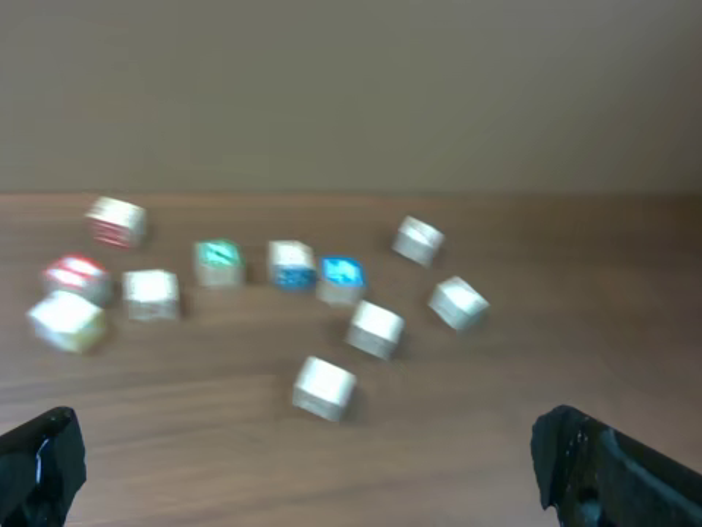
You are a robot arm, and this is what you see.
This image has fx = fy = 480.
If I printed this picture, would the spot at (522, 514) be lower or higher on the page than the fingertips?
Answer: lower
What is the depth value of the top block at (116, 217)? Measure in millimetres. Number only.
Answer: 434
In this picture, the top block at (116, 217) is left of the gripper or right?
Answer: left
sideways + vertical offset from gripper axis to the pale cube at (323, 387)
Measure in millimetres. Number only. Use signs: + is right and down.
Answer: [6, 161]
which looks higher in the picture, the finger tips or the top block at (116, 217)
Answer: the top block at (116, 217)
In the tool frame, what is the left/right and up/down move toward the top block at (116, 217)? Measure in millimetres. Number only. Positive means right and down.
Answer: [-183, 80]
